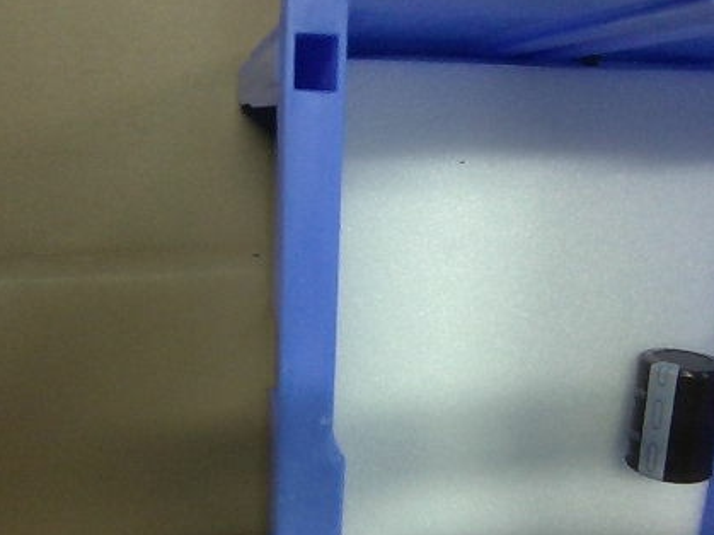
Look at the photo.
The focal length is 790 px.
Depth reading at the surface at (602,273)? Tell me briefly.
Close to 28.6 cm.

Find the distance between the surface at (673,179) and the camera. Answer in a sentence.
It's about 28.5 cm away.

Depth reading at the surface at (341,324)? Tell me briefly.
About 26.7 cm from the camera.

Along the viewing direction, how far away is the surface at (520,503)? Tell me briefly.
About 29.8 cm.

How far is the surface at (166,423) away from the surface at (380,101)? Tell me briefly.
Around 14.3 cm, point to point.

